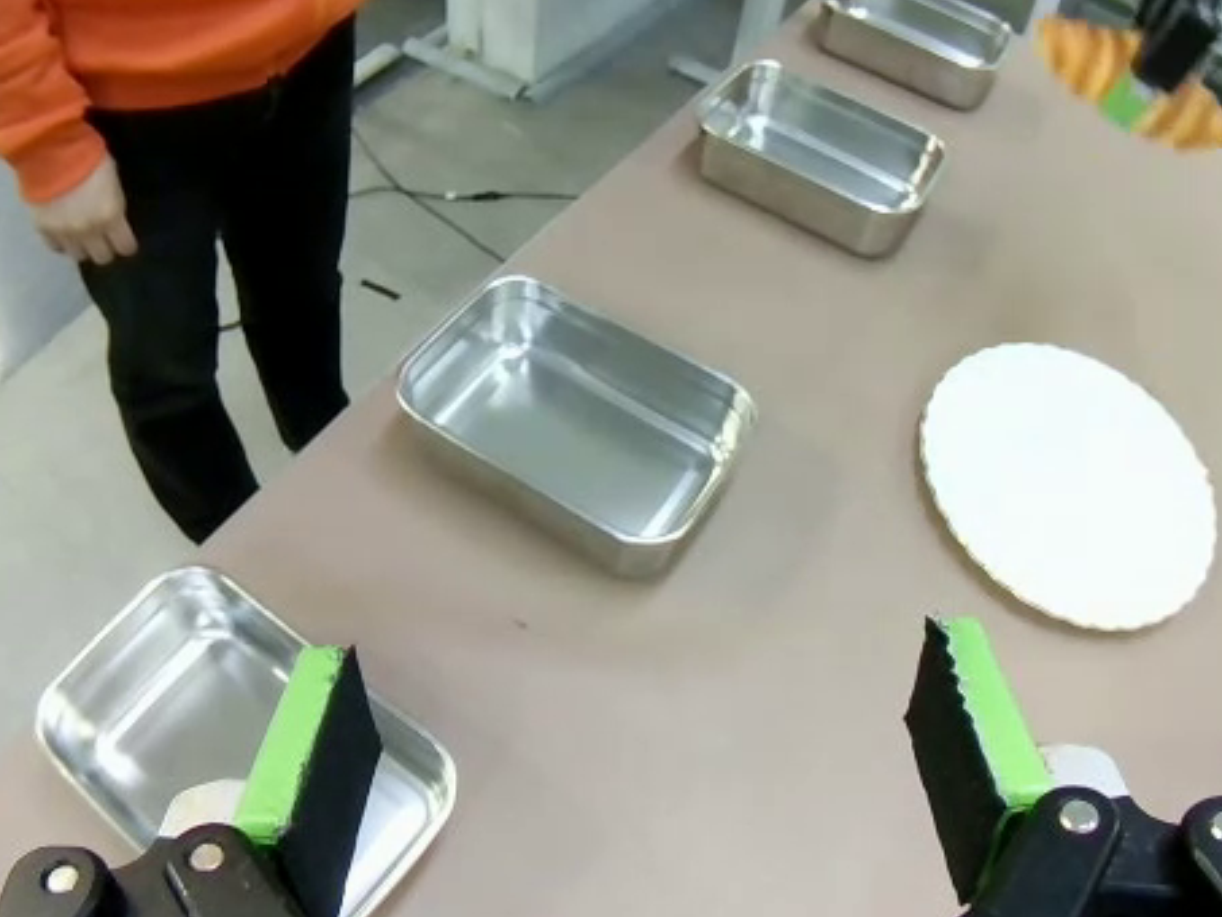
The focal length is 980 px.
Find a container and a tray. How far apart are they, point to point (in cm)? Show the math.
Container: pixel (872, 1), depth ≈ 93.2 cm
Tray: pixel (608, 438), depth ≈ 57.7 cm
Gap across the image ≈ 52.9 cm
Depth gap = 93.2 − 57.7 = 35.5 cm
Total distance = √(gap across the image² + depth gap²) = √(52.9² + 35.5²) = 63.7 cm
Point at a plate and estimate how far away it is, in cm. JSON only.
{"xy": [1069, 481], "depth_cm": 57.9}
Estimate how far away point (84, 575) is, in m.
1.432
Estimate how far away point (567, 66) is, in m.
2.296
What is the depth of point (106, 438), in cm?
159.7
